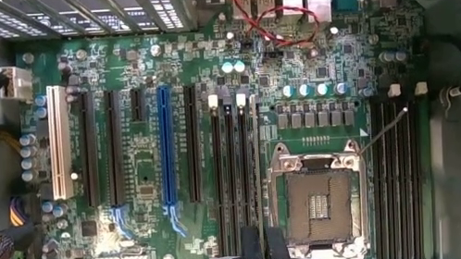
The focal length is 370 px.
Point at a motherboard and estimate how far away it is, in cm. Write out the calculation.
Pixel: (166, 141)
Opposite edges: (23, 179), (428, 124)
Span in the image = sqrt((428 - 23)^2 + (179 - 124)^2) = 409 px
Actual span: about 32.1 cm
Depth = focal length * actual span / span in the image = 370 * 32.1 / 409 = 29.0 cm
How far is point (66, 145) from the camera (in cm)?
28.1
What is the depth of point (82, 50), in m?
0.286
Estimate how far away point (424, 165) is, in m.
0.290
